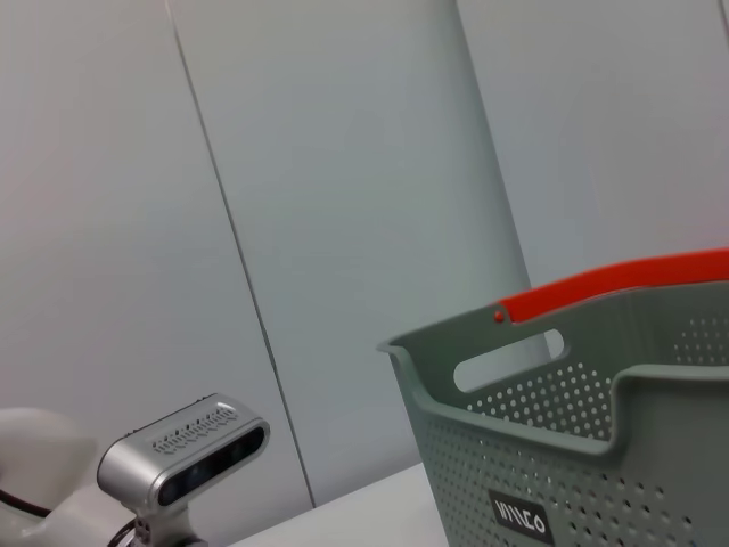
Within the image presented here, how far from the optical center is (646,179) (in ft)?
2.240

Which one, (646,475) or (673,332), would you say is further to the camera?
(673,332)

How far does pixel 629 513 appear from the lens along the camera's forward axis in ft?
0.974

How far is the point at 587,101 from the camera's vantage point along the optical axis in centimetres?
72.8

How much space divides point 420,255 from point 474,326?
0.323 meters

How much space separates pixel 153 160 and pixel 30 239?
0.505 feet

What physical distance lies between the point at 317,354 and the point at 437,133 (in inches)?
12.85

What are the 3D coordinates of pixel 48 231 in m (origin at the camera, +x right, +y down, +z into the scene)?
(-0.347, -0.047, 0.743)

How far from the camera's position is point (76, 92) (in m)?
0.754

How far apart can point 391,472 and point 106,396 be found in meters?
0.351

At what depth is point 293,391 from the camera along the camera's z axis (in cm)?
83.1

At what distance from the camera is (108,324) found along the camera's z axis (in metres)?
0.762

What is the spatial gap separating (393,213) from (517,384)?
349mm

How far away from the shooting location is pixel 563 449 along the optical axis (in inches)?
12.44

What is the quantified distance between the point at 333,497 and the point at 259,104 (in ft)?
1.580

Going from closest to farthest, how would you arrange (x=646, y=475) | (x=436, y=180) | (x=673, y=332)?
(x=646, y=475) < (x=673, y=332) < (x=436, y=180)

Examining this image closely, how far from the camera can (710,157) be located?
609mm

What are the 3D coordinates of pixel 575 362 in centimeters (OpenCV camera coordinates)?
(17.8, 7.7, 60.9)

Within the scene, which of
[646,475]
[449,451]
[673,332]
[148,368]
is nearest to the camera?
[646,475]

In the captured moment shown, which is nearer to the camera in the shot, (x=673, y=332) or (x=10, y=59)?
(x=673, y=332)

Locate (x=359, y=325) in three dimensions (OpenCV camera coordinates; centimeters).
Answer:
(-1.7, 6.3, 86.3)

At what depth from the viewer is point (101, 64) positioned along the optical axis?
0.763 m
